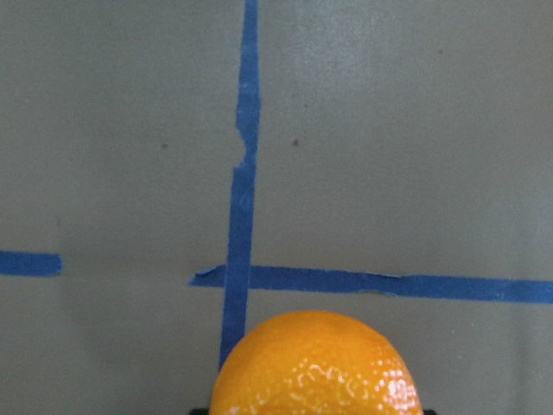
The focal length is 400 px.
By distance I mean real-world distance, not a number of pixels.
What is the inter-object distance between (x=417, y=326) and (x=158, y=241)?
0.382 feet

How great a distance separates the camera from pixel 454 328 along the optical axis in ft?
0.566

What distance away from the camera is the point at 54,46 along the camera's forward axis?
166mm

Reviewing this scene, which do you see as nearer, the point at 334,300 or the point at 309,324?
the point at 309,324

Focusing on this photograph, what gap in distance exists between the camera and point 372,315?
0.560 ft

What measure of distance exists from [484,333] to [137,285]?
150mm

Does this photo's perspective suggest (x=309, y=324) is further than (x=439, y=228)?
No

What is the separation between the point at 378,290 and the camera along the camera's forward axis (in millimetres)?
171

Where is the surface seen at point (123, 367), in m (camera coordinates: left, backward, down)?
(0.063, -0.165, 0.067)

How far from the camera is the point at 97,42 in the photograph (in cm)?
16.7

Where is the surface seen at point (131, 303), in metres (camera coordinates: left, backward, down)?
(0.060, -0.166, 0.040)

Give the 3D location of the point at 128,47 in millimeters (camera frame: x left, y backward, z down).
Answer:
(63, -168, -67)

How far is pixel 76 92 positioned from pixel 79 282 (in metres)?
0.079

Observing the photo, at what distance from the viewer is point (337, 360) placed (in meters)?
0.133

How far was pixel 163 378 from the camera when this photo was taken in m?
0.166

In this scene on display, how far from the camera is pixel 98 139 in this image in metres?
0.167

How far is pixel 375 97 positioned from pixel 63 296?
0.512 ft

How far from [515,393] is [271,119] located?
160mm

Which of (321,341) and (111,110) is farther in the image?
(111,110)

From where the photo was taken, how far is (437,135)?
0.174m

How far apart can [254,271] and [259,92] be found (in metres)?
0.077
